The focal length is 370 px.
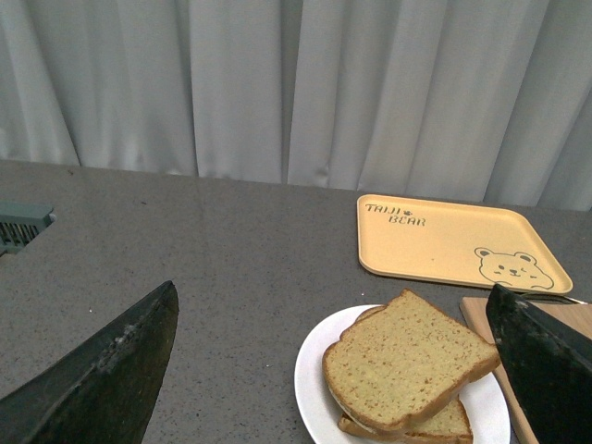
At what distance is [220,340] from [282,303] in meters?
0.09

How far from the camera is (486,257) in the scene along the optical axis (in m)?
0.59

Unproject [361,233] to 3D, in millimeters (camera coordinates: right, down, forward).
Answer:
(110, 10, 622)

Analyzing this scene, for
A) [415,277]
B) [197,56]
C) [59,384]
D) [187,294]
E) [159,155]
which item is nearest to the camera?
[59,384]

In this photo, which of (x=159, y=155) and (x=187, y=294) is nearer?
(x=187, y=294)

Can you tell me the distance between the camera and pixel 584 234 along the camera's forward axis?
2.204 ft

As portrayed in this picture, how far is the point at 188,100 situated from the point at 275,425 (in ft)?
1.90

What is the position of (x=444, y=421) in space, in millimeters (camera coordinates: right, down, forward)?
(129, 168, 318)

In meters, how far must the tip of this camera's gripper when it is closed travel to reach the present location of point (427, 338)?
0.29

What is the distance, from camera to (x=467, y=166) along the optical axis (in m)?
0.70

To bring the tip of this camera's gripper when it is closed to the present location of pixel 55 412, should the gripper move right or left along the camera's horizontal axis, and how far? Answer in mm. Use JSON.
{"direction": "left", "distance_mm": 48}

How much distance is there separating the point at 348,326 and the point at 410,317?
7.3 centimetres

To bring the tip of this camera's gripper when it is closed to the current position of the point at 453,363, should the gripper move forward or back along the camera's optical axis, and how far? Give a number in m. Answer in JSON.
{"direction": "forward", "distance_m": 0.222}

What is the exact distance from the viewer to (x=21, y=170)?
746mm

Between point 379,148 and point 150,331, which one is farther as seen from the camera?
point 379,148

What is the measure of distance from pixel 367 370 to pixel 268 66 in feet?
1.69

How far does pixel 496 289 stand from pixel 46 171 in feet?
2.86

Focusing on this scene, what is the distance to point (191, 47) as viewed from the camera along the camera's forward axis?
62.1cm

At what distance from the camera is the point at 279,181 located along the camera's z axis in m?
0.76

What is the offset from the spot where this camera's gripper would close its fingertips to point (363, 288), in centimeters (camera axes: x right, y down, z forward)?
(8.3, 6.6, 41.2)

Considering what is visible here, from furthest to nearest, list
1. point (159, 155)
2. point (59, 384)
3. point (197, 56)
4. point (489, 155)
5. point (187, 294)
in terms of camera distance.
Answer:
point (159, 155) > point (489, 155) > point (197, 56) > point (187, 294) > point (59, 384)

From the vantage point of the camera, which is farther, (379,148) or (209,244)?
(379,148)

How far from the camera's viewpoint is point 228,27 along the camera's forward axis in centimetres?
59.8

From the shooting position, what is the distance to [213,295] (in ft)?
1.59

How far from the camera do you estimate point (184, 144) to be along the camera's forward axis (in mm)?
740

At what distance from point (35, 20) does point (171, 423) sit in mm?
691

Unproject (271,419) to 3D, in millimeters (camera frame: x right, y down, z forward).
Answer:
(-23, 183, 350)
